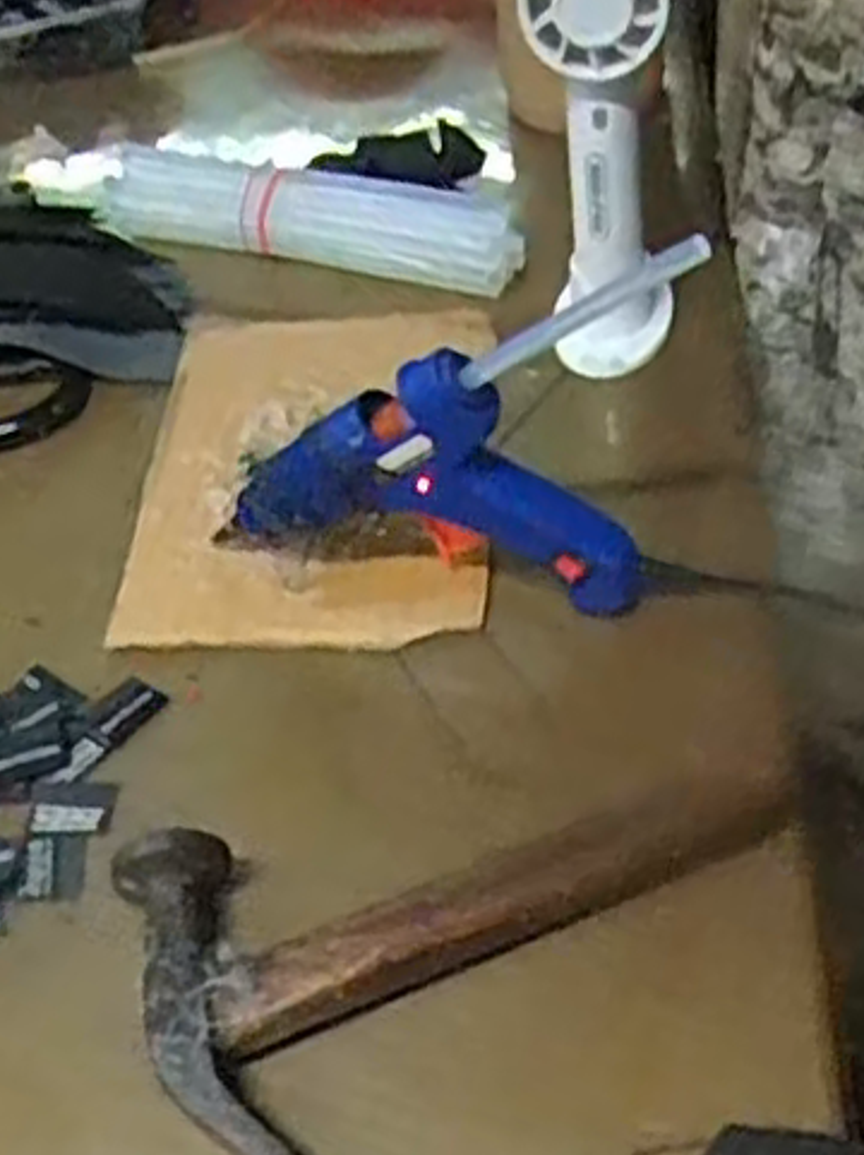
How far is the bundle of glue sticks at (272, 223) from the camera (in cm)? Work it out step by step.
Edges: (24, 169), (524, 255)
Actual size ≈ 22.0 cm
Apparent size = √((524 - 24)² + (255 - 169)²) = 507 px
Focal length ≈ 1420 px
Distance = focal length × actual size / apparent size = 1420 × 22.0 / 507 = 61.6 cm
